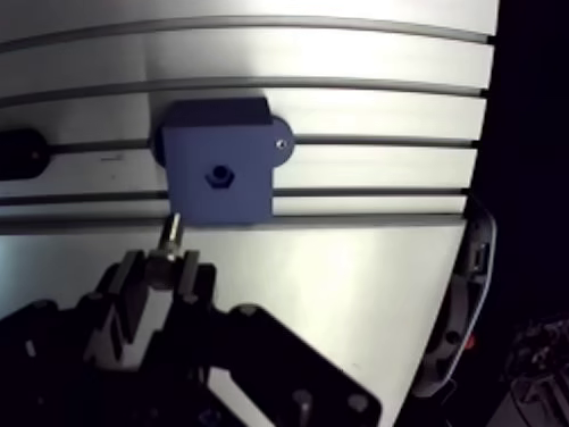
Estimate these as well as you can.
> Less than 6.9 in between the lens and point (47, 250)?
No
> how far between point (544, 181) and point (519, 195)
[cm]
~13.5 cm
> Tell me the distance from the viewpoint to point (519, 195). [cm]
~155.5 cm
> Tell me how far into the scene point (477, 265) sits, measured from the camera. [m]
~0.432 m
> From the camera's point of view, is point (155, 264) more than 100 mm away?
Yes
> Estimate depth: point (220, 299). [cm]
~43.3 cm
